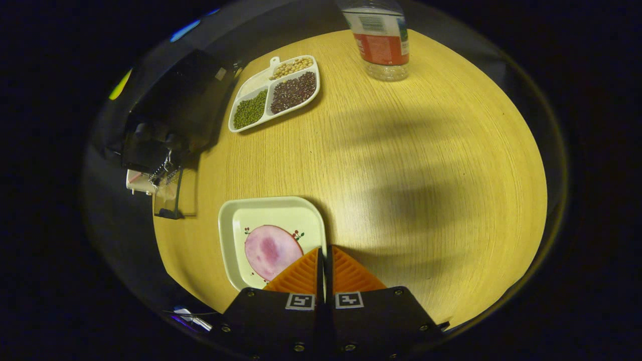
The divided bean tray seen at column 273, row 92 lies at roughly 18.9 cm from the camera.
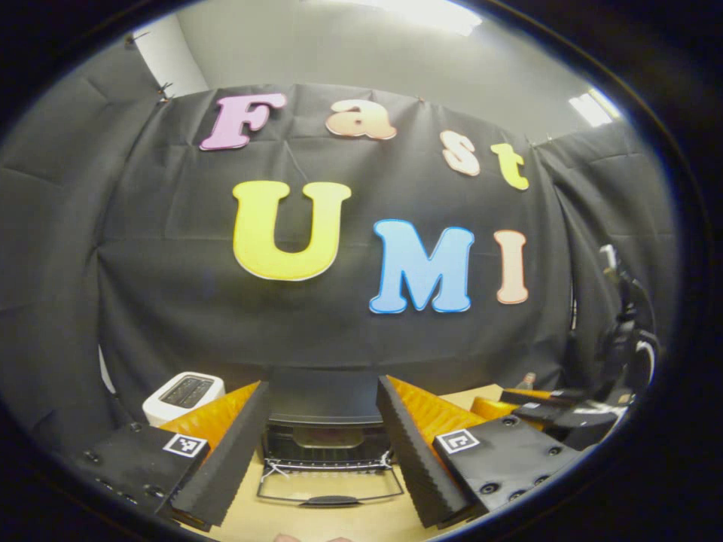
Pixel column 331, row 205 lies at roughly 68.2 cm from the camera.
